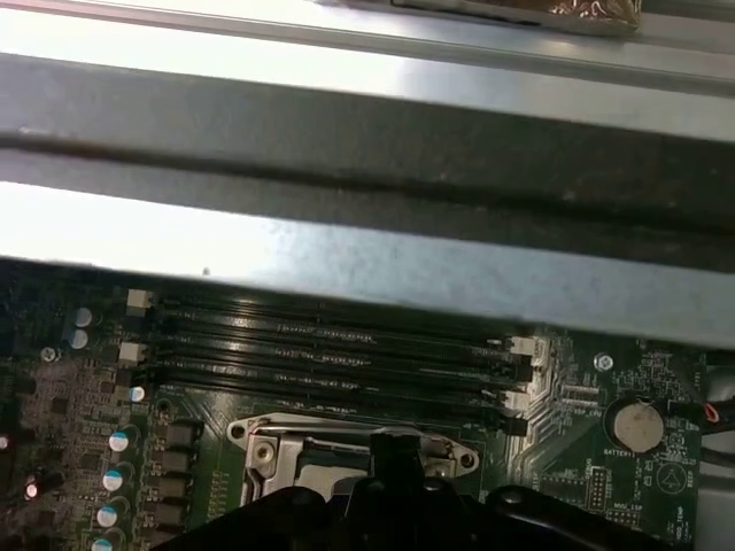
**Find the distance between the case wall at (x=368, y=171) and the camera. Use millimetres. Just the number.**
41

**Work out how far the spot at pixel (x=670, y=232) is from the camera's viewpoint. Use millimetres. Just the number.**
42

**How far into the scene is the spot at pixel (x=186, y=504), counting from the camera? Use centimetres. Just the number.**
18.2

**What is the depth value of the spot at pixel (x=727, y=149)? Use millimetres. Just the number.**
41

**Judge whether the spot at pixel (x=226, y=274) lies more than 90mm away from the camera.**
no

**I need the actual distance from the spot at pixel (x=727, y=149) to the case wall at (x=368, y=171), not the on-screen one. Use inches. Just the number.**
1.3

